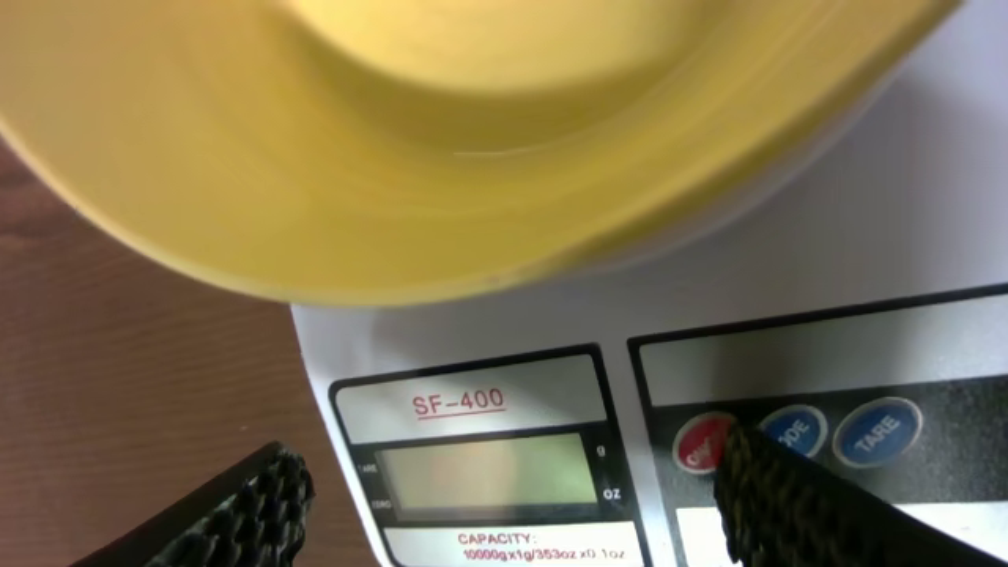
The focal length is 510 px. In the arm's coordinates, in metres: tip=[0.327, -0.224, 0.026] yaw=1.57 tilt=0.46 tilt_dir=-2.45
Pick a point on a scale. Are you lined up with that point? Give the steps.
Scale: pixel (529, 407)
Where the gripper would land: (528, 433)
Gap right in the picture ≈ 0.001 m
Gap up in the picture ≈ 0.007 m
Picture right, in the arm's axes = (cos(yaw), sin(yaw)) = (cos(1.57), sin(1.57)) = (0.001, 1.000)
Picture up, in the arm's axes = (-sin(yaw), cos(yaw)) = (-1.000, 0.001)
Move = gap right × picture right + gap up × picture up = 0.001 × (0.001, 1.000) + 0.007 × (-1.000, 0.001) = (-0.007, 0.001) m
Goal = tip + move = (0.327, -0.224) + (-0.007, 0.001) = (0.320, -0.223) m
Distance to move = √((-0.007)² + 0.001²) = 0.007 m
Lined up (within 0.02 m)? 0.007 < 0.02, so yes
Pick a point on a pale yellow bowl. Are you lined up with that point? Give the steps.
Pale yellow bowl: pixel (418, 120)
Where the gripper would land: (528, 433)
Gap right in the picture ≈ -0.014 m
Gap up in the picture ≈ 0.063 m
Picture right, in the arm's axes = (cos(yaw), sin(yaw)) = (cos(1.57), sin(1.57)) = (0.001, 1.000)
Picture up, in the arm's axes = (-sin(yaw), cos(yaw)) = (-1.000, 0.001)
Move = gap right × picture right + gap up × picture up = -0.014 × (0.001, 1.000) + 0.063 × (-1.000, 0.001) = (-0.063, -0.014) m
Goal = tip + move = (0.327, -0.224) + (-0.063, -0.014) = (0.264, -0.238) m
Distance to move = √((-0.063)² + (-0.014)²) = 0.065 m
Lined up (within 0.02 m)? 0.065 ≥ 0.02, so no
